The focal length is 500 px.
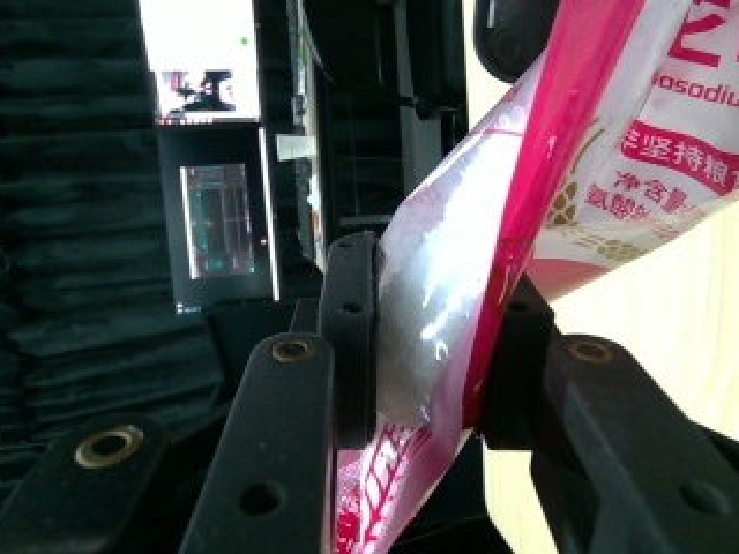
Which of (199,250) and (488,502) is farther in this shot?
(199,250)

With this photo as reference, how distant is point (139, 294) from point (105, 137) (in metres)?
0.68

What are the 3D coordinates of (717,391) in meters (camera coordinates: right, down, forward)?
(0.195, 0.064, 0.274)

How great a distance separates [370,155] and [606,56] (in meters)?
2.11

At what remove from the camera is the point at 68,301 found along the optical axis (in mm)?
2189

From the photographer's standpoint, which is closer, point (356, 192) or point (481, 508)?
point (481, 508)

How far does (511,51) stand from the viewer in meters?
0.17

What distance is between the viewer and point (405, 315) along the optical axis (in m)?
0.09

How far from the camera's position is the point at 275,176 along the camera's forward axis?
5.942 ft

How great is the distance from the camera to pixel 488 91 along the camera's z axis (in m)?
0.53

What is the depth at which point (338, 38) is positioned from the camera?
1.08 m

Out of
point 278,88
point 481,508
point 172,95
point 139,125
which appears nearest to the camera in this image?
point 481,508

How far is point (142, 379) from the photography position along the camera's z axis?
7.386 ft

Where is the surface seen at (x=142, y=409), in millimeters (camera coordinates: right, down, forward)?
(-1018, 595, 2264)

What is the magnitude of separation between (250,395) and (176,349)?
2363 millimetres

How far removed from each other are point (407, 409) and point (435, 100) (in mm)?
1268

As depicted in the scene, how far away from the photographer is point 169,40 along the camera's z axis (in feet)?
5.60

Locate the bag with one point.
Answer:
(631, 128)
